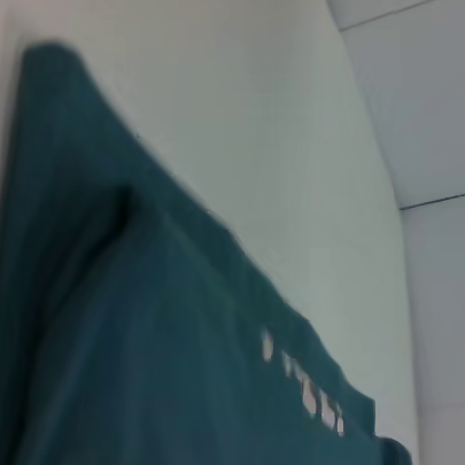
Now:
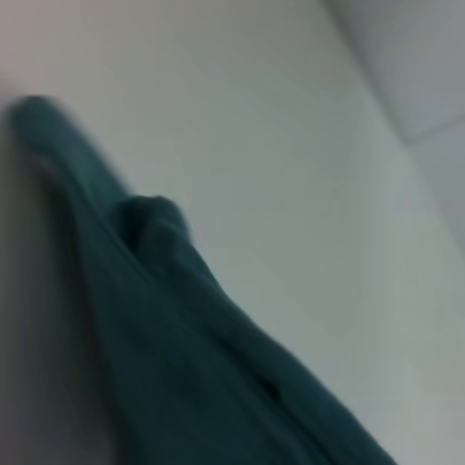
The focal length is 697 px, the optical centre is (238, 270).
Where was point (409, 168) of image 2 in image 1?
[345, 63]
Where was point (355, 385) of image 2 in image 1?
[265, 248]
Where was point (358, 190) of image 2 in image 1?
[294, 62]
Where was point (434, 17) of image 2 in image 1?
out of view
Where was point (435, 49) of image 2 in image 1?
out of view
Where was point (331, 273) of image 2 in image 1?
[256, 131]
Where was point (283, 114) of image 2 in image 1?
out of view
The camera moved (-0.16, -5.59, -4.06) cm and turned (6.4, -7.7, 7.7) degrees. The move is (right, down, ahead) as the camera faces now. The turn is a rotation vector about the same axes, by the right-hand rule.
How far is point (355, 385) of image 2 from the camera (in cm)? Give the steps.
Match in image 1: (265, 248)
Lens distortion: small
Without the rotation = (265, 248) rotated by (-6.4, 7.7, -7.7) degrees = (362, 316)
Disparity in y = 316 − 385 = -69 px
Pixels from centre = 316 − 270 = 46 px
Depth = (focal length × move down − pixels from centre × move ahead) ÷ disparity = (697 × (-5.59) − 46 × (-4.06)) ÷ (-69) = (-3896.23 − (-186.76)) ÷ (-69) = -3709.47 ÷ (-69) = 53.8 cm
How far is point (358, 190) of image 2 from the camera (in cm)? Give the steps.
Match in image 1: (294, 62)
Lens distortion: small
Without the rotation = (294, 62) rotated by (-6.4, 7.7, -7.7) degrees = (364, 130)
Disparity in y = 130 − 190 = -60 px
Pixels from centre = 130 − 270 = -140 px
Depth = (focal length × move down − pixels from centre × move ahead) ÷ disparity = (697 × (-5.59) − (-140) × (-4.06)) ÷ (-60) = (-3896.23 − 568.4) ÷ (-60) = -4464.63 ÷ (-60) = 74.4 cm
